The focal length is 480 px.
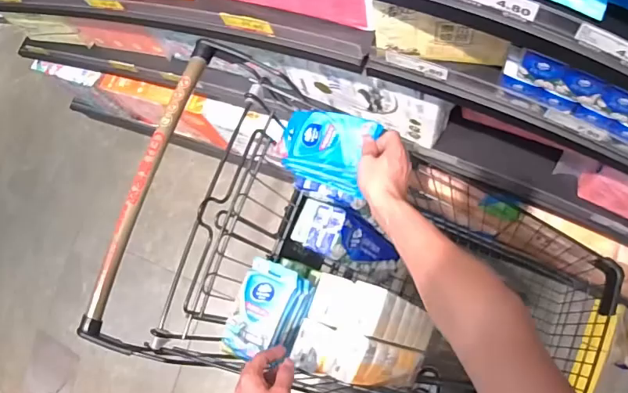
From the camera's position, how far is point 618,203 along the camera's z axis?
0.820 metres

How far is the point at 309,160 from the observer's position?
0.697 metres

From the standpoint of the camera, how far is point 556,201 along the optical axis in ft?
2.943

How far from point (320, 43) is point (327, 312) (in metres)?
0.409

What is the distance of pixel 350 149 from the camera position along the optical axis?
25.84 inches

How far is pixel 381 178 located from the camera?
0.575 m

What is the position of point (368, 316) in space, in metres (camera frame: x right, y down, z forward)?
(0.078, 0.172, 0.679)

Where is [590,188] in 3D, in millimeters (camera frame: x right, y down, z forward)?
(542, -32, 842)

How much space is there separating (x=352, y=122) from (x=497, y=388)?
438 mm

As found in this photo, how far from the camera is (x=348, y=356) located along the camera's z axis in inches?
26.48

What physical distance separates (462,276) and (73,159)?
67.37 inches

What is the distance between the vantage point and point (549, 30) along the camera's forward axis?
45.3 centimetres

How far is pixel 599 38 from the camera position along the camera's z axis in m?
0.418

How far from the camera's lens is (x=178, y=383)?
4.795ft

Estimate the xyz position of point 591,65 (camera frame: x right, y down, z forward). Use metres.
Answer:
(0.310, -0.162, 0.473)

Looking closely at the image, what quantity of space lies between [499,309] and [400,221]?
17.7cm
